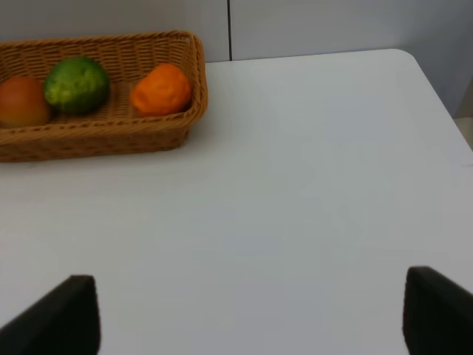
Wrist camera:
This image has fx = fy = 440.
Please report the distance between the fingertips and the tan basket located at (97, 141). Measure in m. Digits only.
0.437
